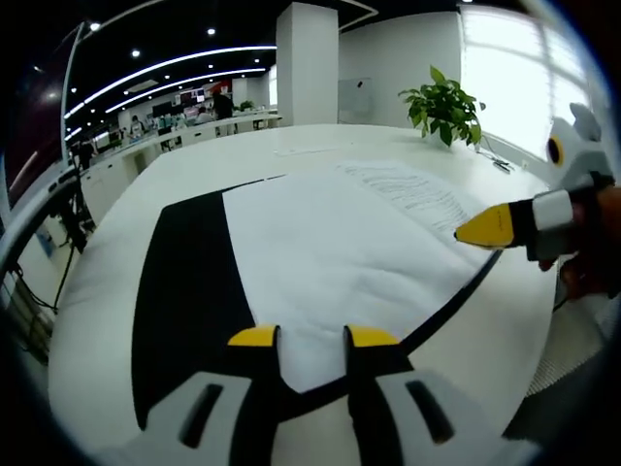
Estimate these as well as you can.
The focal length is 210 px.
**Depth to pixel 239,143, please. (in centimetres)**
66.4 centimetres

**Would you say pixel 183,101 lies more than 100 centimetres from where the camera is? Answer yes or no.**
Yes

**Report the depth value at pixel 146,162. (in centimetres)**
214.5 centimetres

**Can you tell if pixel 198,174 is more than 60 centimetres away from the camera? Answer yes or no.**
No

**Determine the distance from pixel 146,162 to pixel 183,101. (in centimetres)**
232.8 centimetres

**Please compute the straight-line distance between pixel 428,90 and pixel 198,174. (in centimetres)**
92.9 centimetres

